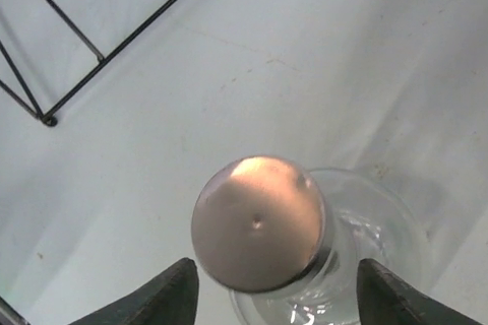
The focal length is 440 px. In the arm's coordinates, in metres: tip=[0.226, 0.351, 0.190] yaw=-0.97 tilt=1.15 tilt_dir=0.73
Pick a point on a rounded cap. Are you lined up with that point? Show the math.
Rounded cap: pixel (259, 223)
Where the gripper would land if lowered vertically: (275, 269)
Gap right in the picture ≈ 0.012 m (as if seen from straight overhead; perspective puts the point's pixel left of the landing spot)
Gap up in the picture ≈ 0.004 m
Picture right, in the arm's axes = (cos(yaw), sin(yaw)) = (cos(-0.97), sin(-0.97)) = (0.565, -0.825)
Picture up, in the arm's axes = (-sin(yaw), cos(yaw)) = (0.825, 0.565)
Move = gap right × picture right + gap up × picture up = 0.012 × (0.565, -0.825) + 0.004 × (0.825, 0.565) = (0.010, -0.008) m
Target = tip + move = (0.226, 0.351) + (0.010, -0.008) = (0.236, 0.343) m
Distance to move = √(0.010² + (-0.008)²) = 0.013 m
Lined up (within 0.02 m)? 0.013 < 0.02, so yes
